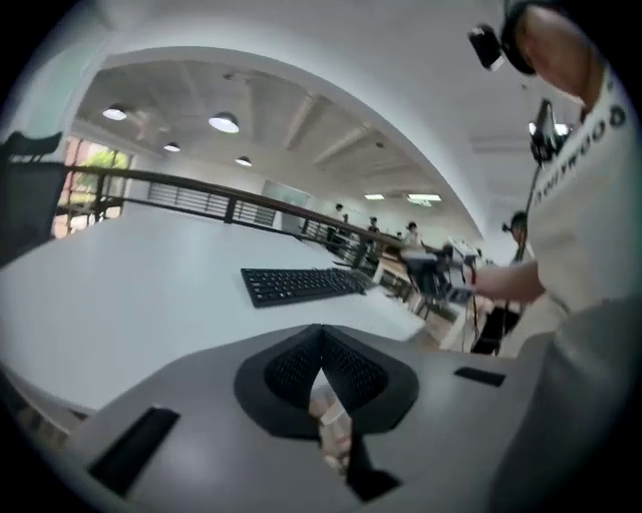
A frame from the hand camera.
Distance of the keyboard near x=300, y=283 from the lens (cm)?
Maybe 34.9 cm.
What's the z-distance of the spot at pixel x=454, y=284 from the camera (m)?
It's about 0.271 m away.
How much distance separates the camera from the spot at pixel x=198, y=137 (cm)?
It's about 359.0 cm away.
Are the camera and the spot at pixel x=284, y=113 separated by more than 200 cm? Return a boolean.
true
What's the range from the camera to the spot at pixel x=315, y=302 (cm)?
The camera is 31.2 cm from the spot at pixel x=315, y=302.
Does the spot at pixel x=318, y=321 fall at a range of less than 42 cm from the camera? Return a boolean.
true
